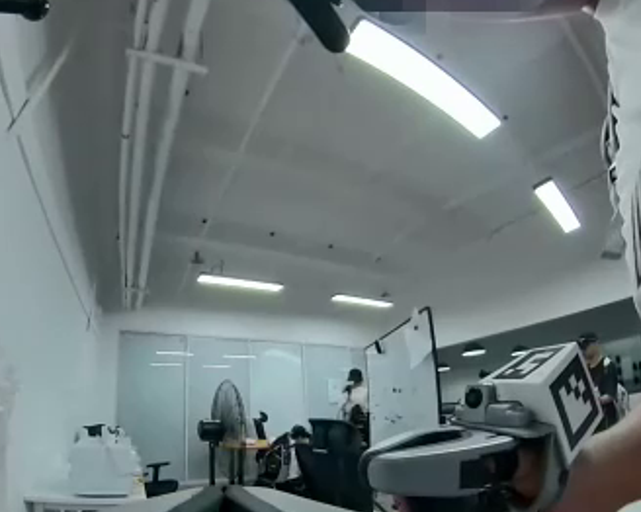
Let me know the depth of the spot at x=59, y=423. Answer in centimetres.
Roughly 124.2 centimetres from the viewpoint.

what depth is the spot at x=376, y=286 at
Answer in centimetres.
About 616.3 centimetres from the camera.

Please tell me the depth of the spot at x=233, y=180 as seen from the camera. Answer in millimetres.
It's 3374 millimetres away.

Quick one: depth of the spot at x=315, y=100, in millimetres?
Somewhere near 2714 millimetres.

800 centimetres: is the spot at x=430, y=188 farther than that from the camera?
nope

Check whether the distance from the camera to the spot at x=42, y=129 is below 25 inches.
nope

